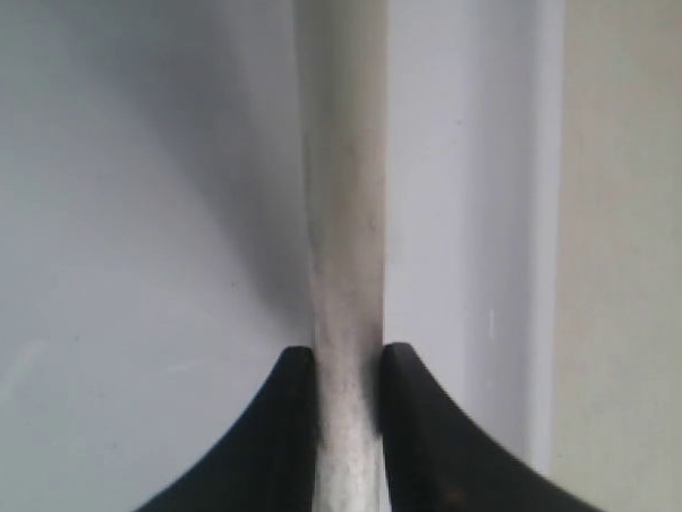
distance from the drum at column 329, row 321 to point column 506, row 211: no drum in view
